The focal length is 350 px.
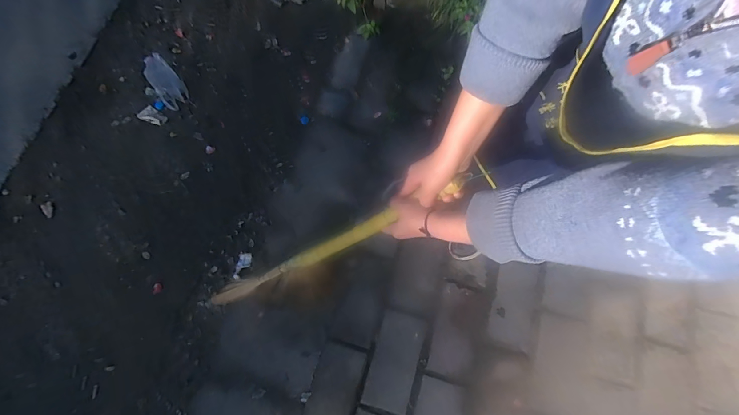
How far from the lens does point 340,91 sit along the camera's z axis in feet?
4.713

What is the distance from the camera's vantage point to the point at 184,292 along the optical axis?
46.31 inches

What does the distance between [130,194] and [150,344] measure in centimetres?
53.9

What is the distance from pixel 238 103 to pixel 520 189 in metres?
1.265

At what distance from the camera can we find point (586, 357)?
1.085 metres

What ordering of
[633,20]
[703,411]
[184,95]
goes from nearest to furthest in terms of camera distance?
[633,20], [703,411], [184,95]

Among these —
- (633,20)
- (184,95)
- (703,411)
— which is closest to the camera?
(633,20)

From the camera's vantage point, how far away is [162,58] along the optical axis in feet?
4.579

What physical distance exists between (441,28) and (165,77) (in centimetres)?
111.2

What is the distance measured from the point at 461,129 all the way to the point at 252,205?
0.982m

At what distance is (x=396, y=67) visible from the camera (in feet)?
4.718

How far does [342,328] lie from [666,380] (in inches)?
39.62

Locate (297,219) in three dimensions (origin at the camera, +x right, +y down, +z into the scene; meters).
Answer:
(-0.254, 0.043, 1.230)

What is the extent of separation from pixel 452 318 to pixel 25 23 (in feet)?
6.487

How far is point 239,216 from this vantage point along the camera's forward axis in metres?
1.263

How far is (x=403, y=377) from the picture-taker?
3.513 ft

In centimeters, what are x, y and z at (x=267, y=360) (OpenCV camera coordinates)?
(-32.5, 48.8, 110.6)

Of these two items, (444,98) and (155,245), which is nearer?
(155,245)

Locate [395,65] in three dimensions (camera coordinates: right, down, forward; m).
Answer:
(0.106, -0.591, 1.441)

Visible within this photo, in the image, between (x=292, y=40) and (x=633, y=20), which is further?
(x=292, y=40)

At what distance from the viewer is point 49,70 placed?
4.522ft

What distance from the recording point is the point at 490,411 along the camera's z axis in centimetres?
106.6
